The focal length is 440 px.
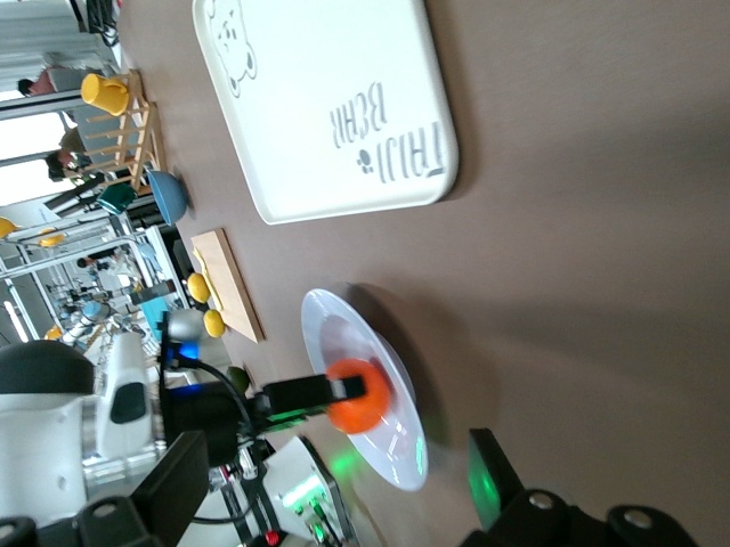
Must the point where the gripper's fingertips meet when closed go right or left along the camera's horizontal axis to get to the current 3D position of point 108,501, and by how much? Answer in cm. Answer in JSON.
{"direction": "left", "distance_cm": 5.2}

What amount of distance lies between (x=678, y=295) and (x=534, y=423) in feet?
0.460

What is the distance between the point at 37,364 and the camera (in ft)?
1.025

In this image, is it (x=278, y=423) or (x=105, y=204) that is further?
(x=105, y=204)

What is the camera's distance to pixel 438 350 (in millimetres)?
356

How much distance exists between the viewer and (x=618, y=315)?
0.689 ft

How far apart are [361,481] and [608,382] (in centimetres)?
55.0

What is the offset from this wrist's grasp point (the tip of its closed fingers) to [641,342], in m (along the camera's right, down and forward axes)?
(0.139, -0.028, 0.041)

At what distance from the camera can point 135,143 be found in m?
1.135

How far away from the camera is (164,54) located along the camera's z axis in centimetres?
74.9

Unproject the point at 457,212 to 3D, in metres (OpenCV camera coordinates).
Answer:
(0.057, -0.040, 0.279)

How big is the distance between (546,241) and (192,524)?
85.9 centimetres

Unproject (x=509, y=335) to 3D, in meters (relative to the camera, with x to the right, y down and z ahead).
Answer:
(0.090, 0.038, 0.280)

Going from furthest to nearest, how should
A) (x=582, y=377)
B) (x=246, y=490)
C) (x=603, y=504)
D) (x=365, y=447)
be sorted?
(x=246, y=490)
(x=365, y=447)
(x=603, y=504)
(x=582, y=377)

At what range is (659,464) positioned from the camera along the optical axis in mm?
220

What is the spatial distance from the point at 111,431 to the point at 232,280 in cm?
60.6

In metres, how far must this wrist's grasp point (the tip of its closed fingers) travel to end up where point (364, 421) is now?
0.292

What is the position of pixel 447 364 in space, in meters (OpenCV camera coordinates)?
(0.064, 0.071, 0.353)

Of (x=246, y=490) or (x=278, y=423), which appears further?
(x=246, y=490)

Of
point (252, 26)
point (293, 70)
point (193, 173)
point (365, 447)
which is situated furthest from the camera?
point (193, 173)

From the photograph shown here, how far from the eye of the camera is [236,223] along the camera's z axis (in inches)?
29.76

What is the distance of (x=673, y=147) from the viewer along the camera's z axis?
6.50 inches

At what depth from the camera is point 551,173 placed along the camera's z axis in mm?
213

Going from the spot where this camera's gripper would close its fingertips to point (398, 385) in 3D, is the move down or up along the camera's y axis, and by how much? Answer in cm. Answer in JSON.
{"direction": "down", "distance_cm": 3.5}

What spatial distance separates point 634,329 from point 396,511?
1.634ft

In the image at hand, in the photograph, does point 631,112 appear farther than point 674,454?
No

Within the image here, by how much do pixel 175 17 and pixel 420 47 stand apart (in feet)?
1.784
